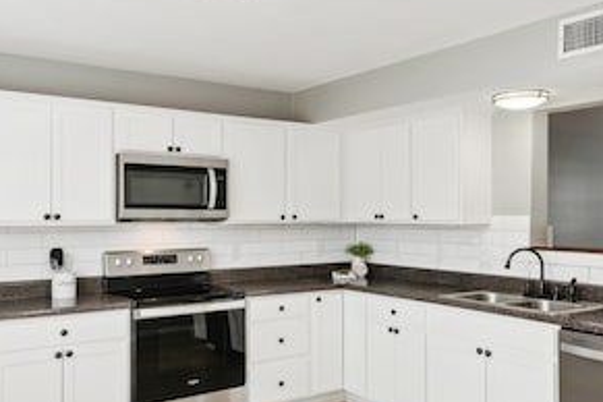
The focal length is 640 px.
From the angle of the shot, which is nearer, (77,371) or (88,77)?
(77,371)

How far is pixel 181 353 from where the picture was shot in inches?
155

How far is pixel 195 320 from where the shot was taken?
157 inches

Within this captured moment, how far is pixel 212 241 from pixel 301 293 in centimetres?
79

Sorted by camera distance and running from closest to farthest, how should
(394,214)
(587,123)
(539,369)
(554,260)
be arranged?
(539,369)
(554,260)
(394,214)
(587,123)

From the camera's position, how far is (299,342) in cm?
444

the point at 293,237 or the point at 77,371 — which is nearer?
the point at 77,371

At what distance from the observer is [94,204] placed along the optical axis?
397 centimetres

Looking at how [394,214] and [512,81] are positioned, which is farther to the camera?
[394,214]

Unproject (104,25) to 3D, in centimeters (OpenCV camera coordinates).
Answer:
(-105, -93, 349)

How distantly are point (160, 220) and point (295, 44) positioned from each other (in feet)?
4.67

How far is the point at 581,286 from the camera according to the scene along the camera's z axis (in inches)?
145

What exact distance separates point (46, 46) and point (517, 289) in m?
3.26

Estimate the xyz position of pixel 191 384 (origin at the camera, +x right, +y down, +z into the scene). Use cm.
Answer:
(-67, 114, 396)

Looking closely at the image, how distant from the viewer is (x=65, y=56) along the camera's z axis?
4.14 metres

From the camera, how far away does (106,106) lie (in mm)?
4026

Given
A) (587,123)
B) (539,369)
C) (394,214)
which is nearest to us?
(539,369)

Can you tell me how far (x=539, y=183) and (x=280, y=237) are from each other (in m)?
1.99

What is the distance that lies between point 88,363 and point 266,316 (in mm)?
1179

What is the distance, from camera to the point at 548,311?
344 centimetres

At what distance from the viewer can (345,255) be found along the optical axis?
17.7ft

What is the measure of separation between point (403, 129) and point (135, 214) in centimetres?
191

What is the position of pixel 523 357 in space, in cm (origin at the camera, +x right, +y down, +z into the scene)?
(116, 82, 328)
